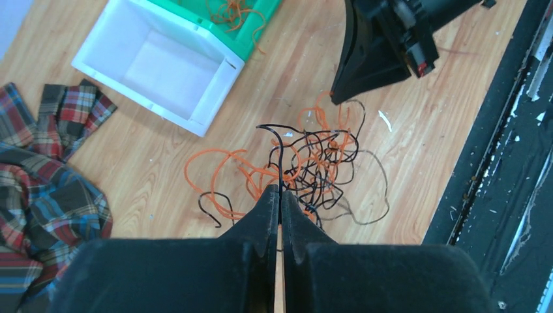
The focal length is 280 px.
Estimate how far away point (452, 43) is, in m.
0.399
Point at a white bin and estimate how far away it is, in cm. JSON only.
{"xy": [152, 55], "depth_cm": 43.0}
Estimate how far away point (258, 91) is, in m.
0.414
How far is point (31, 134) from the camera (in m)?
0.424
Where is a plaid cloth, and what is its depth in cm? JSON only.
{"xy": [54, 208], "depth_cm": 39.0}
